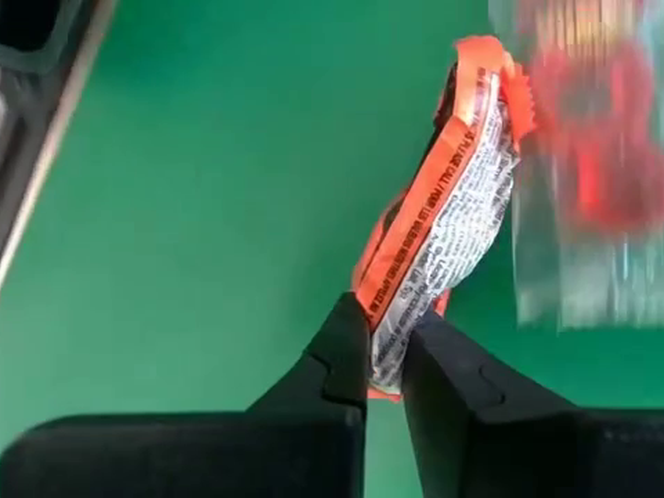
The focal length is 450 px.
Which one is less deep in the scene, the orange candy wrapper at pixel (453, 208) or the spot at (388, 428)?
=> orange candy wrapper at pixel (453, 208)
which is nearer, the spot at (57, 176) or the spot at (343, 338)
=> spot at (343, 338)
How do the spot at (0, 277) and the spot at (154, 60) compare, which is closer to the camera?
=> spot at (154, 60)
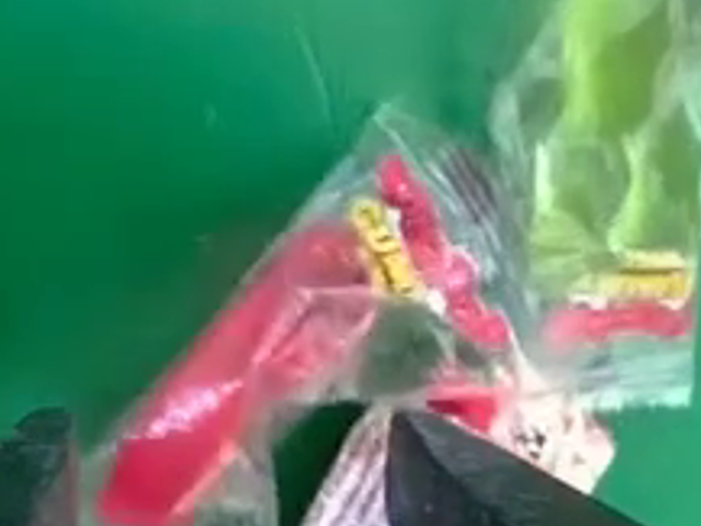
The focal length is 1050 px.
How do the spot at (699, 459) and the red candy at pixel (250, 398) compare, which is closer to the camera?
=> red candy at pixel (250, 398)
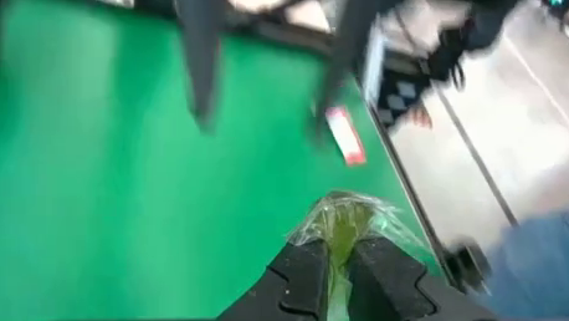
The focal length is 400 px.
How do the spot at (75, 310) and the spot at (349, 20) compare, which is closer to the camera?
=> spot at (349, 20)
